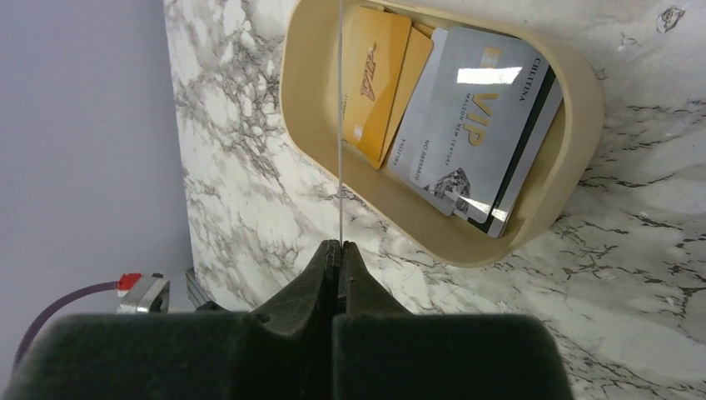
[request] Which has more distance from the camera: the spot at column 211, row 223 or the spot at column 139, row 288?
[A] the spot at column 139, row 288 [B] the spot at column 211, row 223
[reply] B
[request] What depth would a depth sensor at the camera report for the spot at column 223, row 233?
[A] 14.0 centimeters [B] 53.3 centimeters [C] 27.3 centimeters
[reply] B
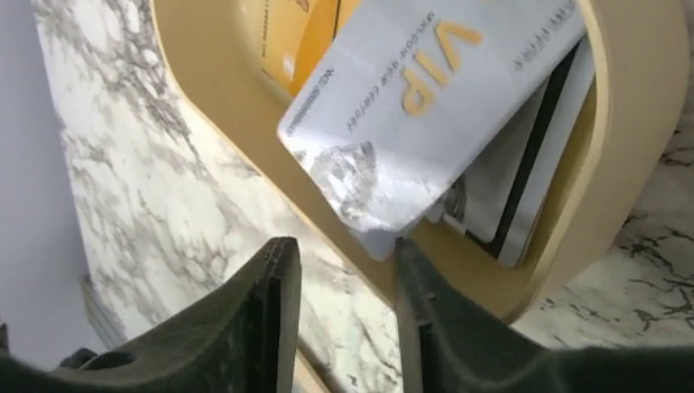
[request] Which has more distance from the camera: the spot at column 418, row 63 or the spot at column 292, row 85?
[A] the spot at column 292, row 85 [B] the spot at column 418, row 63
[reply] A
[request] What depth would a depth sensor at the camera report for the spot at column 178, row 302?
[A] 45.2 centimeters [B] 26.9 centimeters
[reply] A
